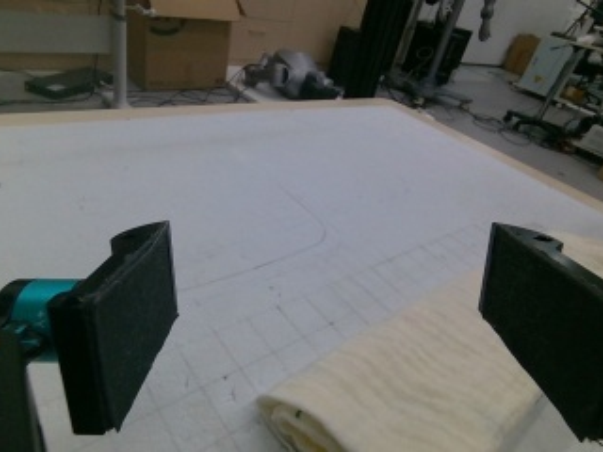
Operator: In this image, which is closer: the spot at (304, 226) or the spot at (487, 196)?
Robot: The spot at (304, 226).
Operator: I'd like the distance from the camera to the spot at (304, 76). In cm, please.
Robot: 245.7 centimeters.
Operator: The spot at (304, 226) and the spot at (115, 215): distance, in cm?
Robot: 12.8 centimeters.
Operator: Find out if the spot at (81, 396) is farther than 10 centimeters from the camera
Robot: No.
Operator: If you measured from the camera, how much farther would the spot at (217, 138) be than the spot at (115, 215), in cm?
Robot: 13.2 centimeters.
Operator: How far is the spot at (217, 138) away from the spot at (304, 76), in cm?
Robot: 222.2 centimeters.
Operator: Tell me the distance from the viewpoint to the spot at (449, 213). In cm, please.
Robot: 36.9 centimeters.
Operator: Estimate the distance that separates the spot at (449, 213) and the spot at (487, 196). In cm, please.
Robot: 7.7 centimeters.
